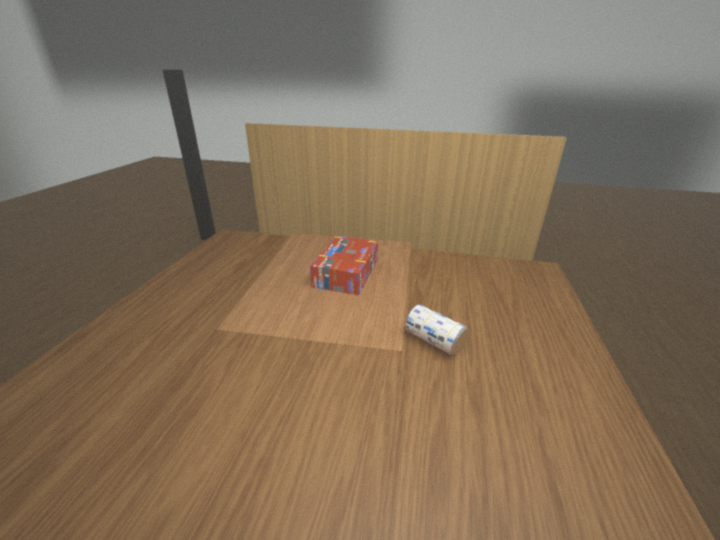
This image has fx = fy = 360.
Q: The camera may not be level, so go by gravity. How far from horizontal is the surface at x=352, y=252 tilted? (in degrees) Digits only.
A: 0
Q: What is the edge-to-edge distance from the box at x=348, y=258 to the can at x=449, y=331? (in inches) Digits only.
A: 7.1
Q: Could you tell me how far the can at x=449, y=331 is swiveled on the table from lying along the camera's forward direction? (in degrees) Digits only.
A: 47
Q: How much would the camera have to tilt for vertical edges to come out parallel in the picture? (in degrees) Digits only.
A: 29
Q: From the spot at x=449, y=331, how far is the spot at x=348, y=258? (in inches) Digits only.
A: 14.4
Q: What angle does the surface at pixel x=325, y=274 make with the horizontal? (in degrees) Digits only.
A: 90
